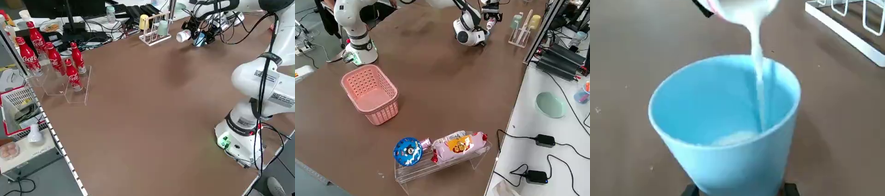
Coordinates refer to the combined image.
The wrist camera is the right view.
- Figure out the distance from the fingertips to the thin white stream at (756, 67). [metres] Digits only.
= 0.083
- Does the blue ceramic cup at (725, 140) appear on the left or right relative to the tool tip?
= left
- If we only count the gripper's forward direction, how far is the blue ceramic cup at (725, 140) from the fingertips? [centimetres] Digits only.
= 2.3
